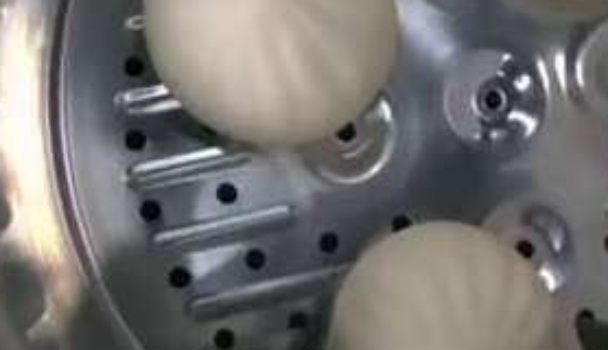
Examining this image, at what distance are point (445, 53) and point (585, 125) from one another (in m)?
0.054

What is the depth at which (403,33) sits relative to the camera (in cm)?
24.1

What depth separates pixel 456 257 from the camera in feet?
0.757

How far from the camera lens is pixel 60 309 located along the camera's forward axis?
21.5 cm

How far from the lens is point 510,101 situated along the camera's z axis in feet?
0.776

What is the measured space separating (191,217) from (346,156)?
54 mm

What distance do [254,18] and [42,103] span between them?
0.076 m

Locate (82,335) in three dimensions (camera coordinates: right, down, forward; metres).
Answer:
(-0.063, 0.046, 0.221)

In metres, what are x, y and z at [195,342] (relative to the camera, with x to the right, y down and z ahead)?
(-0.034, 0.054, 0.242)

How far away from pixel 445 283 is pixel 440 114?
0.185 feet

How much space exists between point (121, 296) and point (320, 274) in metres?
0.063

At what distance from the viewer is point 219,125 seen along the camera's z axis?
226 millimetres

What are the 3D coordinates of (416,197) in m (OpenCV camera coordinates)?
(0.038, 0.008, 0.239)

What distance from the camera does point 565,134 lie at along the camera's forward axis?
0.769ft

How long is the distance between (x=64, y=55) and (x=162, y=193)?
0.053 m

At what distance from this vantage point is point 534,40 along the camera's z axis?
0.236 meters

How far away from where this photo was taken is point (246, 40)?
20.7 cm

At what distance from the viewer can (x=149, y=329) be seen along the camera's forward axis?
0.240 m
